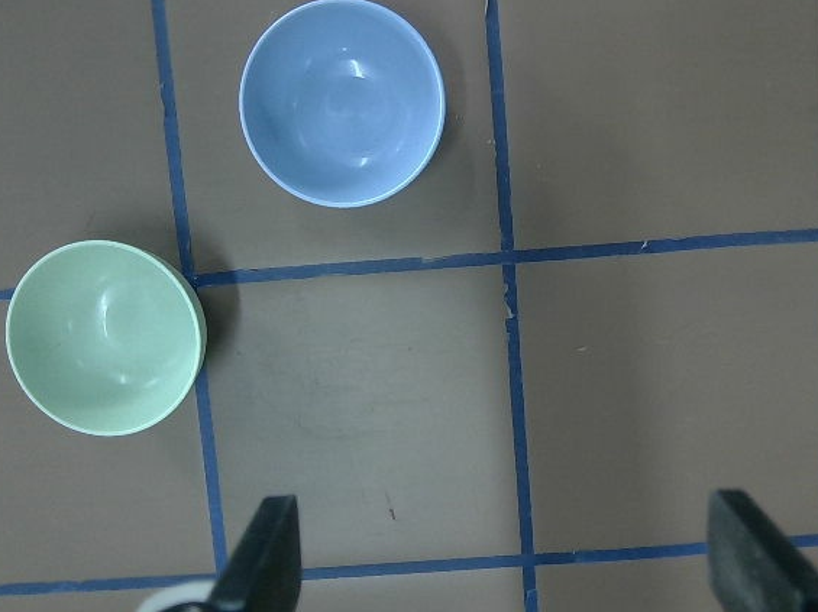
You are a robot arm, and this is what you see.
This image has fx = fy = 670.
Please estimate the fingertips' distance from the green bowl near (103,321). Reply in plain English.
Answer: The fingertips are 43.5 centimeters from the green bowl near (103,321).
